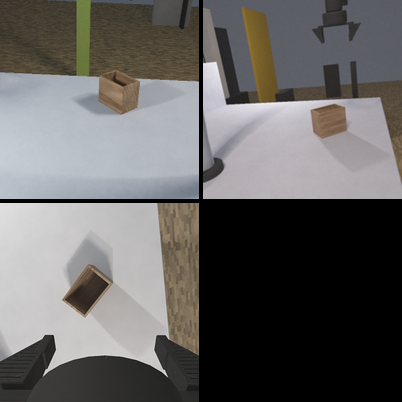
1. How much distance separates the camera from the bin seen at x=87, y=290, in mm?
401 mm
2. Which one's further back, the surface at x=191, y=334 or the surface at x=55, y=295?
the surface at x=191, y=334
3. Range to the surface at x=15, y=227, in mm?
389 mm
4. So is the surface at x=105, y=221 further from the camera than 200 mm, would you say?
yes
